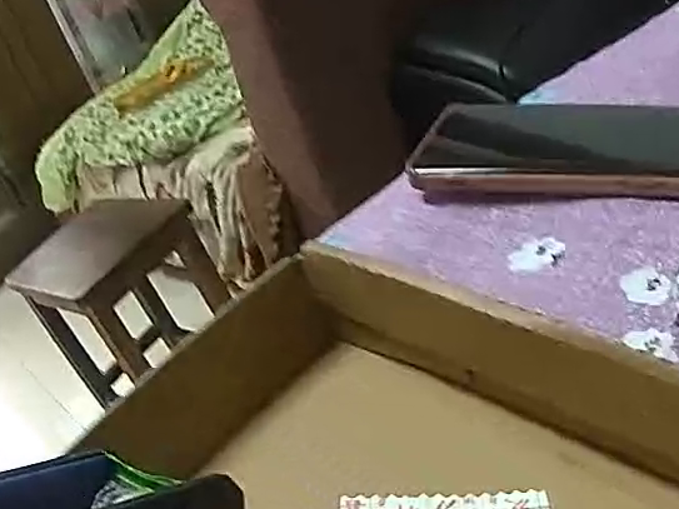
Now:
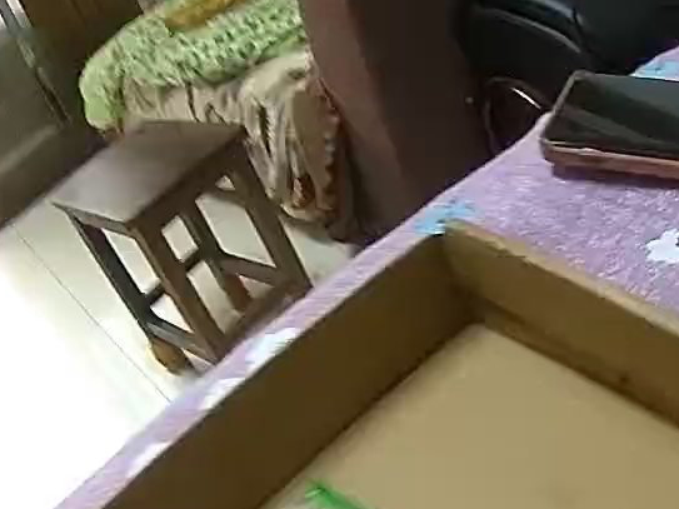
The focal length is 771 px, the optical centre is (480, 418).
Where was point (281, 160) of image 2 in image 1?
[230, 234]
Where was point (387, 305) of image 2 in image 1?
[250, 328]
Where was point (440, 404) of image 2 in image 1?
[306, 418]
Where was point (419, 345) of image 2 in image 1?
[289, 366]
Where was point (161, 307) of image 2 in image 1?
[120, 385]
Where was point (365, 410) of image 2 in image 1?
[240, 430]
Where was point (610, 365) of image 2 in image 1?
[456, 364]
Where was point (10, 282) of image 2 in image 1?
out of view
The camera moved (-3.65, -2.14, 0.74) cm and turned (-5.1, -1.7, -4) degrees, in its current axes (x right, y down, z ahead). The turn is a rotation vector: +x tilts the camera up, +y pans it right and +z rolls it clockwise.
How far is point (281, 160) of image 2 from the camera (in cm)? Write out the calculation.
In image 1: (230, 234)
Lens distortion: too large to triangulate
Depth by eye ≈ 152.0 cm
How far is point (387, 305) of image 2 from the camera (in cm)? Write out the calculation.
In image 1: (250, 328)
Lens distortion: too large to triangulate
Depth by eye ≈ 24.2 cm
